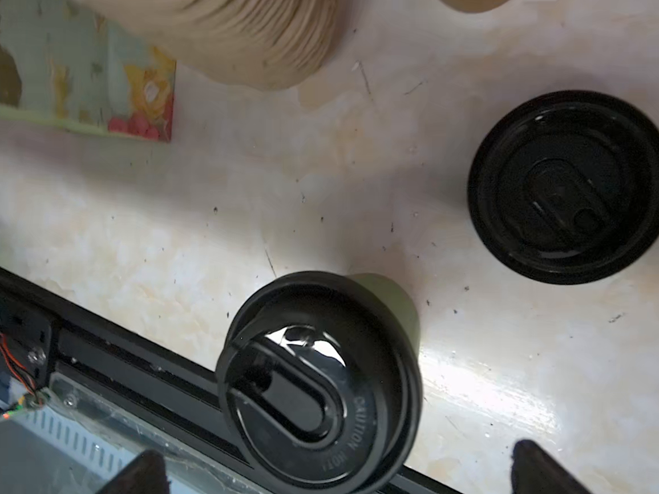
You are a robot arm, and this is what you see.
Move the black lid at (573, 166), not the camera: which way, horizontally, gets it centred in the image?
left
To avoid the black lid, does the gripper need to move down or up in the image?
down
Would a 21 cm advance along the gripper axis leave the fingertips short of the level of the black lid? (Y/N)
N
